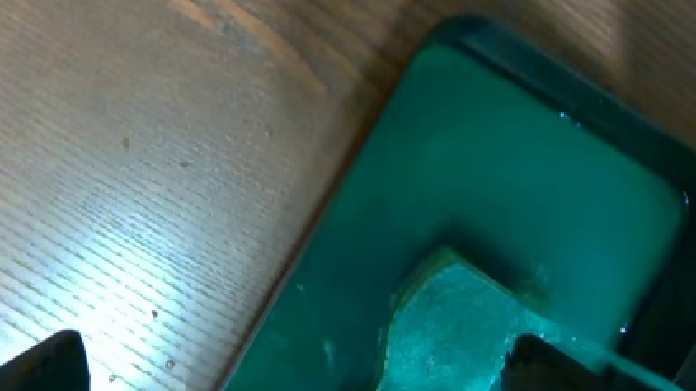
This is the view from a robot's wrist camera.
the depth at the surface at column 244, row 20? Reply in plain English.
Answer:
Along the camera's viewing axis, the surface at column 244, row 20 is 25 cm out.
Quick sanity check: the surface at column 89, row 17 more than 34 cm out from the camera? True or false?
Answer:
false
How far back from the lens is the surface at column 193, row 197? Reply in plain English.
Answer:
The camera sees the surface at column 193, row 197 at a depth of 26 cm.
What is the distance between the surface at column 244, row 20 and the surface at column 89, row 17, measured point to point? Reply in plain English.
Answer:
From the surface at column 244, row 20 to the surface at column 89, row 17 it is 7 cm.
